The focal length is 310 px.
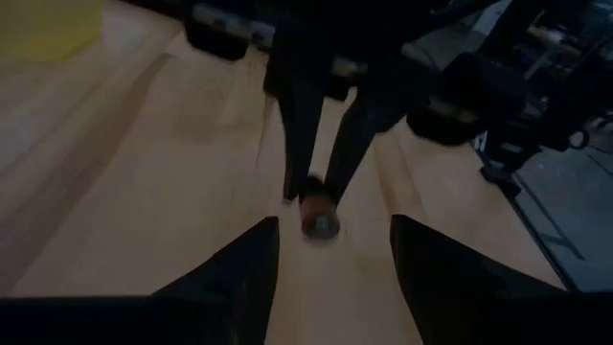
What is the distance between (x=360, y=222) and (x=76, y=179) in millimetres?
227

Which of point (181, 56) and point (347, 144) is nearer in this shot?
point (347, 144)

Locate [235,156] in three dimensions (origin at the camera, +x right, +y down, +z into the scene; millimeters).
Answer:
(-69, -18, 291)

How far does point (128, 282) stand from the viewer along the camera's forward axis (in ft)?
0.593

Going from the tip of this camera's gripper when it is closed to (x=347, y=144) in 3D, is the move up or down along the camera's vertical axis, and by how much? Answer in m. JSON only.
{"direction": "up", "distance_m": 0.034}

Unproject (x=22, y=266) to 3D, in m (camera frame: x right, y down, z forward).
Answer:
(-0.156, 0.050, 0.168)

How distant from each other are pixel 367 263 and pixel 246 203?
11.0 cm

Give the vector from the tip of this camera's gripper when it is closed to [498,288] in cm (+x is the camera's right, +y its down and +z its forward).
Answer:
(2.6, 0.3, -5.1)

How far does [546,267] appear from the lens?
334mm

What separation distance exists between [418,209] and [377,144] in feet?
0.357

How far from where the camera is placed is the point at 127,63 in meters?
0.340

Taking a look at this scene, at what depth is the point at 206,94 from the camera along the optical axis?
0.348 meters

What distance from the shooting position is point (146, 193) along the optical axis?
230 millimetres

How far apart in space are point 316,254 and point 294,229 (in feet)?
0.089

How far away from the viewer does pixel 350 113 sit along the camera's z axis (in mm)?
159

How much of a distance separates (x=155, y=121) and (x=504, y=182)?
0.451m

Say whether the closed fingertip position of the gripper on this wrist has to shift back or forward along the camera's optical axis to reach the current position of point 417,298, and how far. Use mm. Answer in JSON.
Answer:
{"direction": "back", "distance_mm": 23}

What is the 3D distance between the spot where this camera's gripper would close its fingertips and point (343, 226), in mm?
169

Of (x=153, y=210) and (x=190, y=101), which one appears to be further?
(x=190, y=101)

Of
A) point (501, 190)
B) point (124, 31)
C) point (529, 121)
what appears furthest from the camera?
point (529, 121)

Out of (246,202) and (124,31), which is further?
(124,31)

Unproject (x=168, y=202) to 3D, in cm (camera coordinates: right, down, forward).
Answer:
(-10.5, 2.0, 23.0)

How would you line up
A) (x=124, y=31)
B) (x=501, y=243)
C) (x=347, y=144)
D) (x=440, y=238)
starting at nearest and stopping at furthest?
(x=440, y=238) → (x=347, y=144) → (x=501, y=243) → (x=124, y=31)

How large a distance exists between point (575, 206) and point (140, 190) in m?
3.269

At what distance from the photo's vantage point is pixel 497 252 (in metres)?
0.324

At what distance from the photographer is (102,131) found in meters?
0.257

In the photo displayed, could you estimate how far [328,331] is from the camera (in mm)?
200
